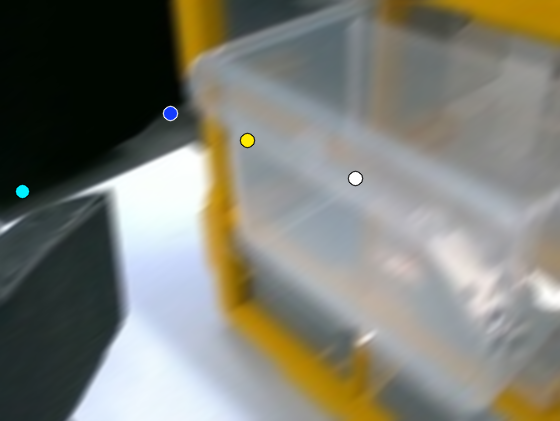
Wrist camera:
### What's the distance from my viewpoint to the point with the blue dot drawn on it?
1764 mm from the camera.

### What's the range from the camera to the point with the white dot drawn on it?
It's about 146 mm away.

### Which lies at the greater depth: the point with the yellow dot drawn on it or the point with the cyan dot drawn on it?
I think the point with the cyan dot drawn on it.

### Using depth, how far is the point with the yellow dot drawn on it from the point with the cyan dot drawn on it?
1523 mm

